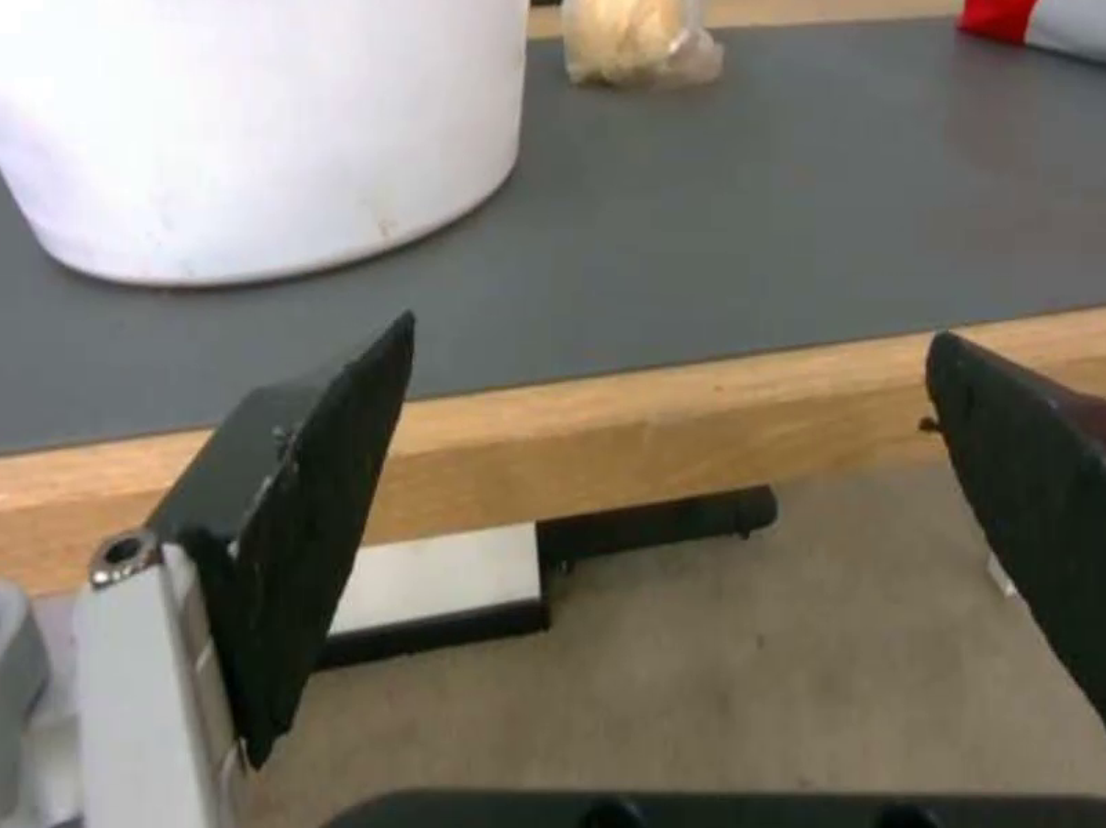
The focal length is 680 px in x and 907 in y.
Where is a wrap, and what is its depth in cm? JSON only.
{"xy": [633, 15], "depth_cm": 38.8}
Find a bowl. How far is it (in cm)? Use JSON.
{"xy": [231, 64], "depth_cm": 19.9}
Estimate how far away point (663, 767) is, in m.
0.979
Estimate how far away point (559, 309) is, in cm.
22.8
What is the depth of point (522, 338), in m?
0.216
